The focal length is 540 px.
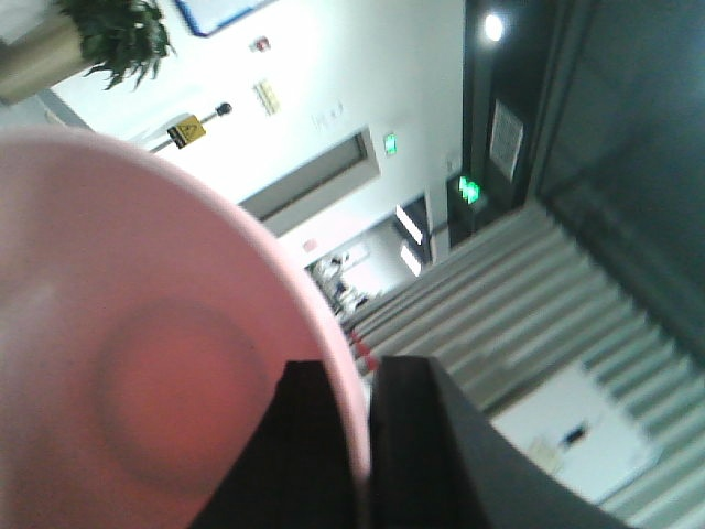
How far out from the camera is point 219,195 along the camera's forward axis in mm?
102

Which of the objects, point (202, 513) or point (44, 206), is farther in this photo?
point (44, 206)

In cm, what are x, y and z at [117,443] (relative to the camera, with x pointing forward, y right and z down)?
(15.8, -6.7, 5.5)

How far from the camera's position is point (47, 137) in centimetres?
10.1

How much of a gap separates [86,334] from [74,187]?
5.3cm

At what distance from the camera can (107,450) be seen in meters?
0.157

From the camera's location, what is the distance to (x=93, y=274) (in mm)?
146

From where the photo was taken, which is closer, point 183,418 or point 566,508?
point 566,508

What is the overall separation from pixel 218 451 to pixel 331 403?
7.0cm

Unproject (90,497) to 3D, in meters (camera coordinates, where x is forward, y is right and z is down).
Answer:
(0.152, -0.072, 0.068)

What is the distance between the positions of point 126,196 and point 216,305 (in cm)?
4.2

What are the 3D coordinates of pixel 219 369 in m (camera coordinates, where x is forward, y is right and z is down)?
(0.154, -0.037, 0.033)

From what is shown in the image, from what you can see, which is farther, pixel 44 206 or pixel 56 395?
pixel 56 395

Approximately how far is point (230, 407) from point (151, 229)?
2.19 inches

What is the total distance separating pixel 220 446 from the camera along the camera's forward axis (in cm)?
15.4

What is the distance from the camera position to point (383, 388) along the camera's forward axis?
105 mm

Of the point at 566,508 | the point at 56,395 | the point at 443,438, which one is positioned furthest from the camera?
the point at 56,395

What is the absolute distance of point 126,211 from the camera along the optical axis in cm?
12.8

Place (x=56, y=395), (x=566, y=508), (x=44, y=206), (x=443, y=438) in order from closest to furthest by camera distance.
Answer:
1. (x=566, y=508)
2. (x=443, y=438)
3. (x=44, y=206)
4. (x=56, y=395)

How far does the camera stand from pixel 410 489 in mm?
84

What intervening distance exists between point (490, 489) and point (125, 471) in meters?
0.120

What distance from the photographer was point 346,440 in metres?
0.092
